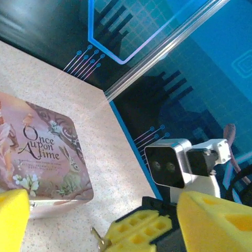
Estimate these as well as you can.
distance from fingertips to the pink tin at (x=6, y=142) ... 23 centimetres.
